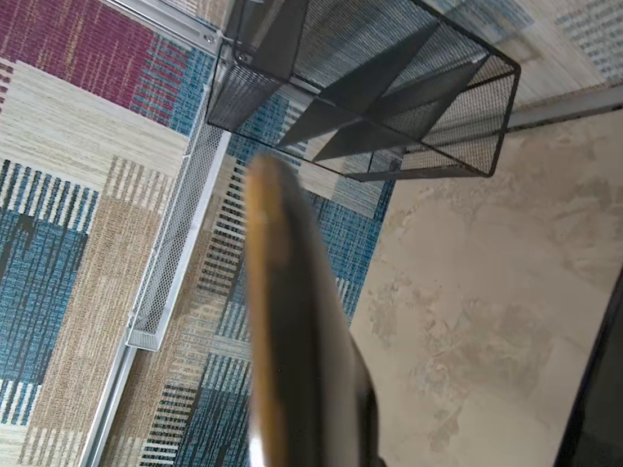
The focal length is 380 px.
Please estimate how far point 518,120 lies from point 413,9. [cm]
20.7
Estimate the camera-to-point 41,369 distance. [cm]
67.9
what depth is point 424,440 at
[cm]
49.3
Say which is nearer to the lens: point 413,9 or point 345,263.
point 413,9
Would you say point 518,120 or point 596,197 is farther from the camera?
point 518,120
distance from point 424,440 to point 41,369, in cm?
65.1
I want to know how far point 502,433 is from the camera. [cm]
39.2
